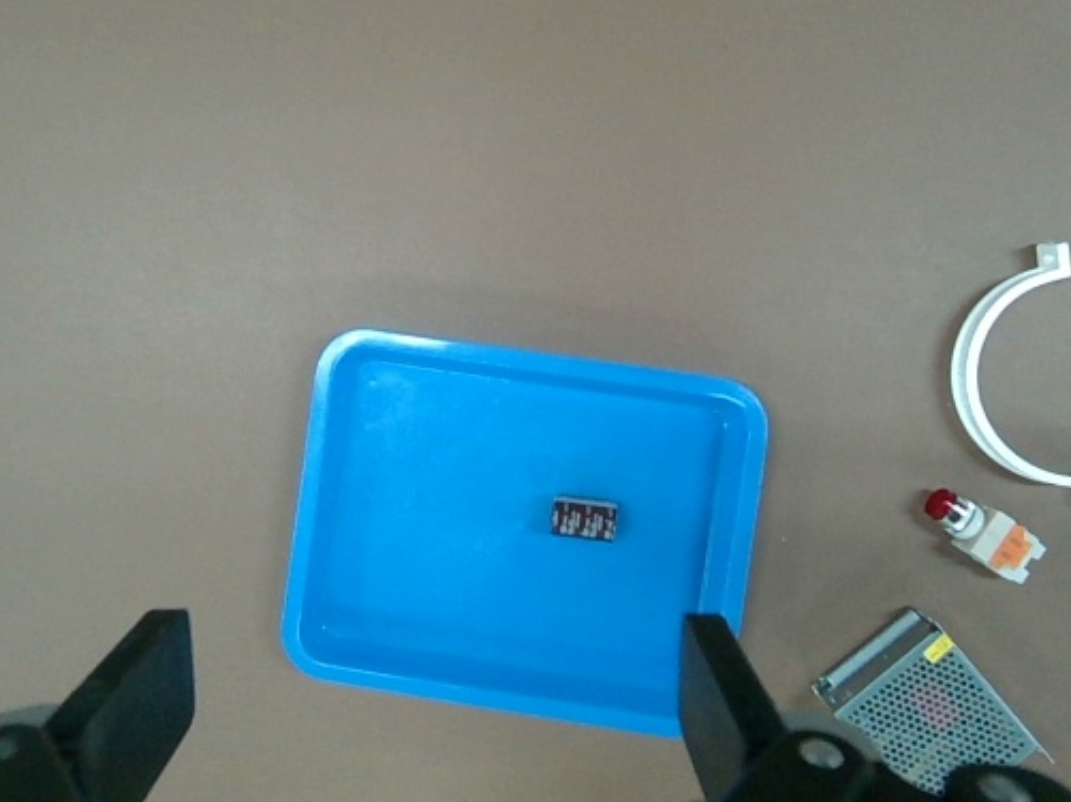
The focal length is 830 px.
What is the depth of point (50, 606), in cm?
65.2
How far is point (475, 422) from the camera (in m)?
0.636
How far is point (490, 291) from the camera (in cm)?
63.9
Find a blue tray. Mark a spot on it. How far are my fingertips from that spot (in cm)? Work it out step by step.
Where the fingertips would meet: at (435, 660), depth: about 16.4 cm
Blue tray: at (435, 584), depth: about 63.7 cm
Forward = object depth - fingertip depth = 63.7 - 16.4 = 47.3 cm
Right of the fingertips: about -3.0 cm
Down from the fingertips: about 12.0 cm
Distance = sqrt(forward^2 + right^2 + down^2) = sqrt(47.3^2 + (-3.0)^2 + 12.0^2) = 48.9 cm
